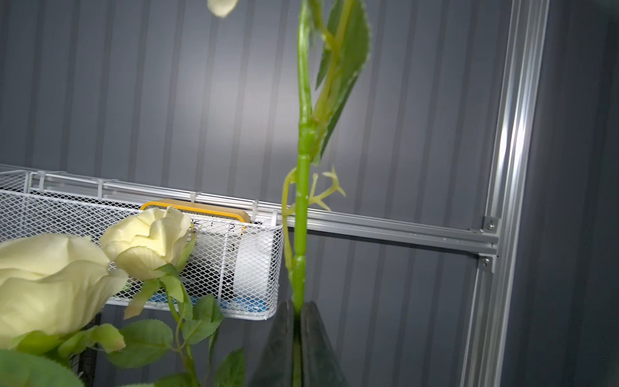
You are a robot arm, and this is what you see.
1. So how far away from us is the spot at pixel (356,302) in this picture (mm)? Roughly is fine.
About 385 mm.
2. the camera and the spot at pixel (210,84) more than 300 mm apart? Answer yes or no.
Yes.
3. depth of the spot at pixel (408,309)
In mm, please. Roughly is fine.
About 389 mm.
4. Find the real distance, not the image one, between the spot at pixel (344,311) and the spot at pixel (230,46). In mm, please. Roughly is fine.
About 469 mm.
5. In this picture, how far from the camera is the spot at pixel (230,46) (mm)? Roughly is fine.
About 366 mm.
